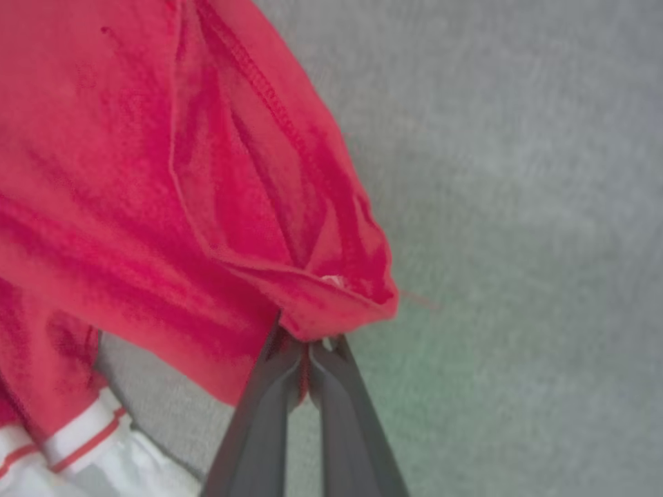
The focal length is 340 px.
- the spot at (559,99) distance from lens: 0.126 meters
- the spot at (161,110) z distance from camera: 0.116 meters
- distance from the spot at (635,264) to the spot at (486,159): 0.065 meters
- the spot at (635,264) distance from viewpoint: 0.130 meters
